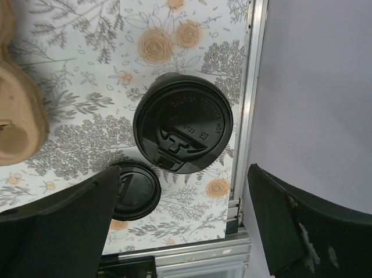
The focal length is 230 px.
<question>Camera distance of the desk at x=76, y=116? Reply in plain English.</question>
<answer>Somewhere near 289 millimeters.</answer>
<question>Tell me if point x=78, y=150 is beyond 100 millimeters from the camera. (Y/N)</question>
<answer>Y</answer>
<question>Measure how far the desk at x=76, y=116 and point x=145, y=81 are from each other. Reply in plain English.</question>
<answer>The distance is about 99 millimeters.</answer>
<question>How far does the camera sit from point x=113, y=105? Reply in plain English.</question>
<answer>Looks like 292 millimeters.</answer>
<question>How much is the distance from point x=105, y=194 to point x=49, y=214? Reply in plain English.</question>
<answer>It's about 48 millimeters.</answer>
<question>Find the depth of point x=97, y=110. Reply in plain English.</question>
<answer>Approximately 291 millimeters.</answer>
